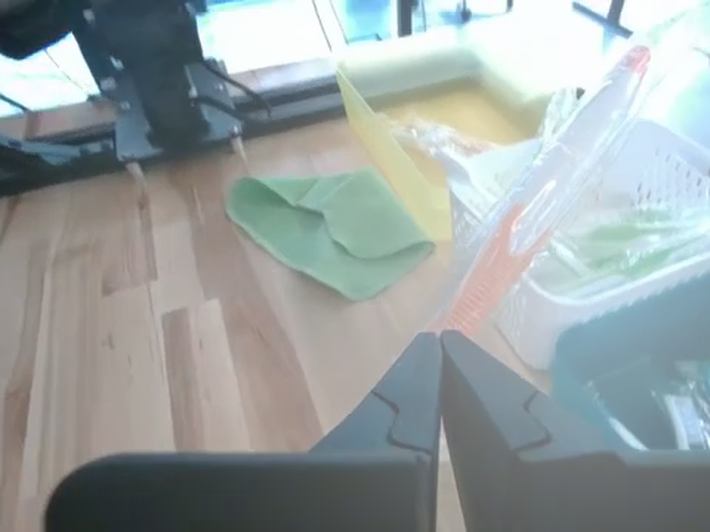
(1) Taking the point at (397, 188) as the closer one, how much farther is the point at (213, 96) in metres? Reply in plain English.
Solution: Roughly 0.088 metres.
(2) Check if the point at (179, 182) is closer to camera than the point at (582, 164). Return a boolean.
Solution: False
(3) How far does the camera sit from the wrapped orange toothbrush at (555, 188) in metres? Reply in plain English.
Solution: I'd estimate 0.114 metres.
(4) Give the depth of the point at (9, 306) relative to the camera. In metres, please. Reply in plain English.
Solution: Approximately 0.402 metres.
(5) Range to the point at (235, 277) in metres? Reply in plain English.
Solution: Depth: 0.404 metres.
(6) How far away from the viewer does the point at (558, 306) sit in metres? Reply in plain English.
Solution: The camera is 0.252 metres from the point at (558, 306).
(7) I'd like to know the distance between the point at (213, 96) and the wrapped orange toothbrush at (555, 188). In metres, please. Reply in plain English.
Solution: Looks like 0.489 metres.
